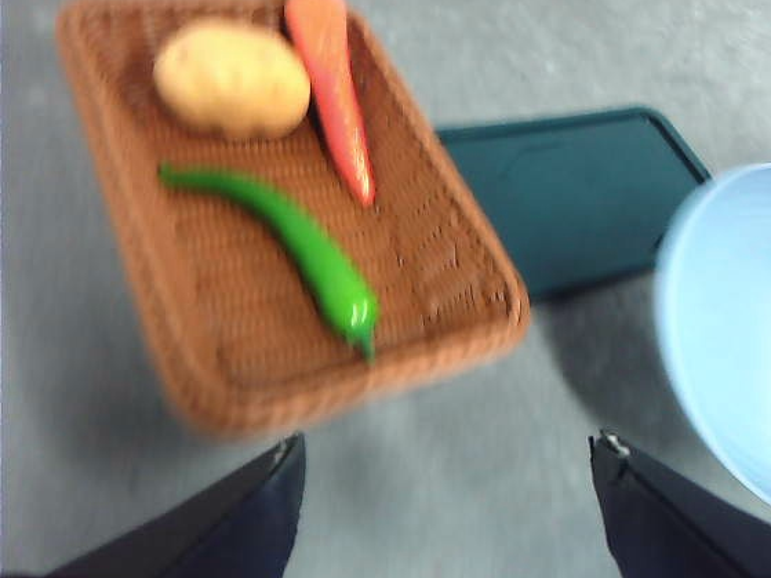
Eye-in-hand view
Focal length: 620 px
Starting from the middle of the photo, should the arm slide right or left to avoid the potato?
A) right B) left
Answer: A
Turn this picture through a half turn: is the potato then on the left or right of it?
A) left B) right
Answer: B
In the camera's view, would moving the gripper a little to the left bring it sideways nearer to the pepper at pixel (283, 236)?
A) no B) yes
Answer: B
Sweeping your gaze down the frame from its upper edge, which would you notice first, the pepper at pixel (283, 236) or the potato?
A) the pepper B) the potato
Answer: B
